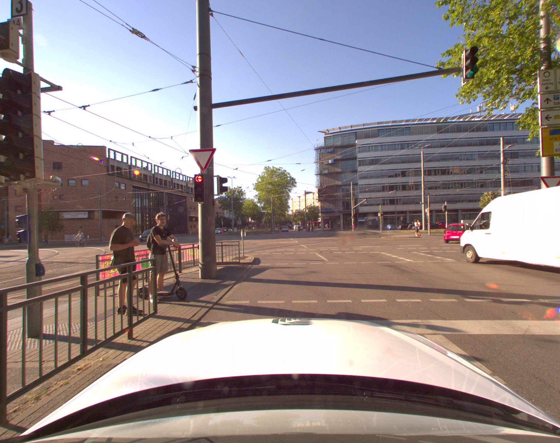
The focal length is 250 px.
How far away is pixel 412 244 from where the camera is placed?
17320 mm

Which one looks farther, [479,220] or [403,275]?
[479,220]

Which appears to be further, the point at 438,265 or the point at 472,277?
the point at 438,265

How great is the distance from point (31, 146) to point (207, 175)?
4522 mm

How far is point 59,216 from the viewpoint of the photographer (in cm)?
4876

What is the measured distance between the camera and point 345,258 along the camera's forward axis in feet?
36.9

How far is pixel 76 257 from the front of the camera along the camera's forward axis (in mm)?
16099

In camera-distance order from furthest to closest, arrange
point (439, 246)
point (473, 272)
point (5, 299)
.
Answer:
point (439, 246), point (473, 272), point (5, 299)

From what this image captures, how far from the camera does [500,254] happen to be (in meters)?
8.00

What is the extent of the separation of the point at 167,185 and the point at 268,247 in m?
67.5

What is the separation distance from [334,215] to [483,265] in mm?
54790

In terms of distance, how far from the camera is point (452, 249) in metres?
14.0

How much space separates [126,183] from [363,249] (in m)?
63.1

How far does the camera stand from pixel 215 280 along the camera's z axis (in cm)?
730

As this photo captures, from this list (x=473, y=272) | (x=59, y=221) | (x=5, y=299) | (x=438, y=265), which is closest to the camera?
(x=5, y=299)

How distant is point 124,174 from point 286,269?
66.9 m

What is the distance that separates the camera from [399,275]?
7321mm

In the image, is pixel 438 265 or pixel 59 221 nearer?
pixel 438 265

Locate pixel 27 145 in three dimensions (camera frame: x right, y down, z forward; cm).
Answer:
(-312, -93, 318)

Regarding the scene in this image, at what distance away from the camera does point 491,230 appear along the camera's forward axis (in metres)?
8.37

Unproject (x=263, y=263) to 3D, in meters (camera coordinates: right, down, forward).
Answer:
(-0.65, 1.75, 10.30)

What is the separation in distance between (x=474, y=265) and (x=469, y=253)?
1.00 metres

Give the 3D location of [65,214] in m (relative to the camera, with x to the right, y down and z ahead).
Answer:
(-45.43, -1.57, 53.99)
